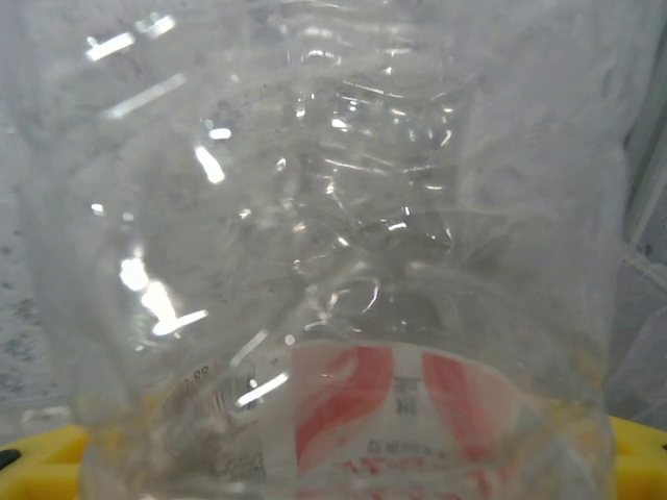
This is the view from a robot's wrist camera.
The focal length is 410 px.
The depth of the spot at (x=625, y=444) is 2.5 inches.
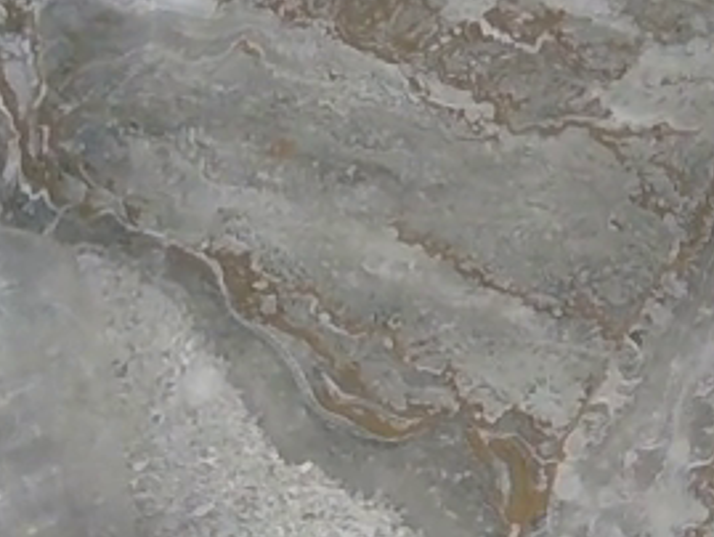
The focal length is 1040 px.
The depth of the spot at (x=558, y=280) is 11.2 inches.
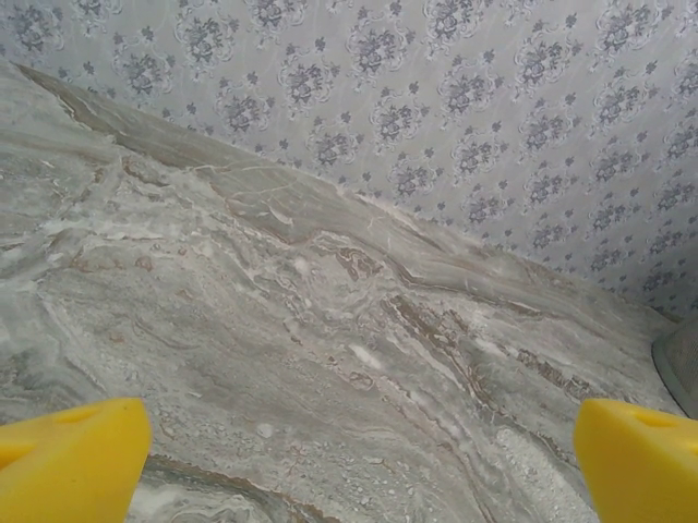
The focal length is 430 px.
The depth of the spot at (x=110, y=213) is 14.5 inches.
